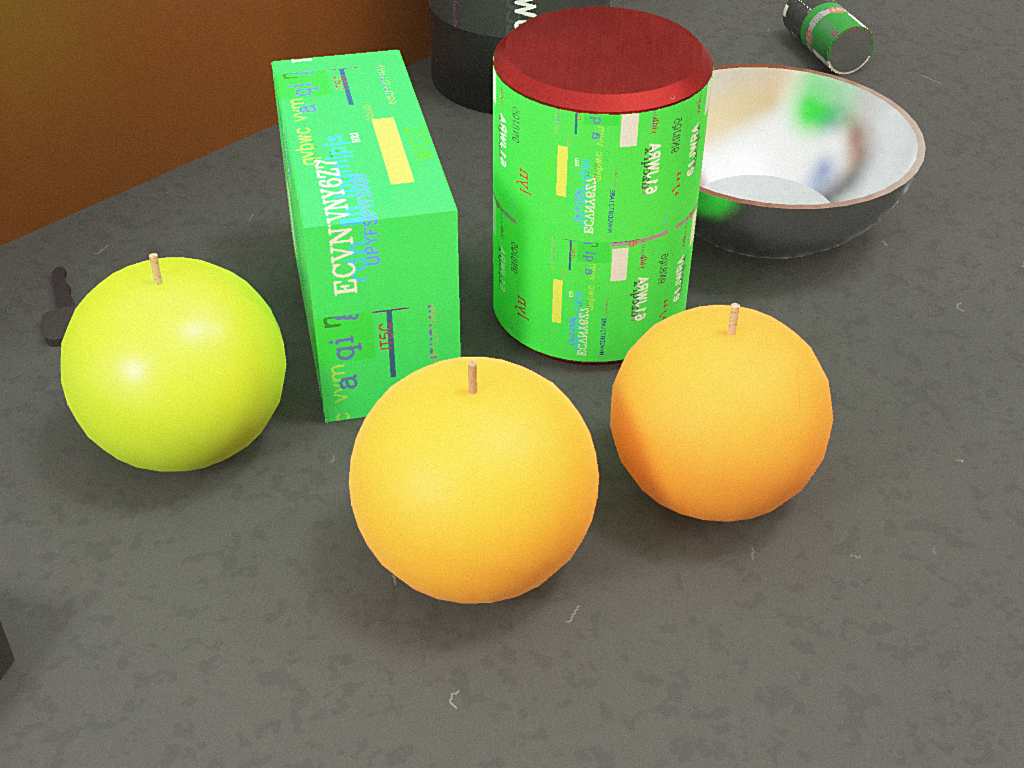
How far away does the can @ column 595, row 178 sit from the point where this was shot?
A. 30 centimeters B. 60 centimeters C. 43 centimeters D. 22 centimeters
C
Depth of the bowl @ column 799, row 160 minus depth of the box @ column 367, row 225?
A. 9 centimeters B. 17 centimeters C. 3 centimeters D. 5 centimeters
B
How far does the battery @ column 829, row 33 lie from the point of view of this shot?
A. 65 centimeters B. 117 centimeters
A
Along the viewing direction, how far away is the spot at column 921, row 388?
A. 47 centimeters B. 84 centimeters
A
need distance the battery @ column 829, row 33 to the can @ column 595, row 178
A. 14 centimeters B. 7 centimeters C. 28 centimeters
C
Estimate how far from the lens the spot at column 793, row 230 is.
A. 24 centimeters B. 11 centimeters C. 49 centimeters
C
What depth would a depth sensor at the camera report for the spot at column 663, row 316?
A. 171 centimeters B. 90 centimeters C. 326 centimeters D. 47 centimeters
D
